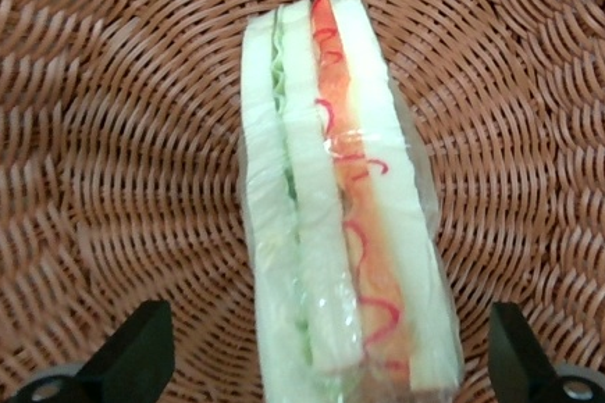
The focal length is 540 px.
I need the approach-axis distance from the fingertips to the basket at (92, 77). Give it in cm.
8.1 cm more.
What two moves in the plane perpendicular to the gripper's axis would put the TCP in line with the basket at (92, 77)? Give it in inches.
Shift 4.3 in left and 2.6 in up.
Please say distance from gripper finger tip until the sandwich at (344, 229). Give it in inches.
About 1.4 in.
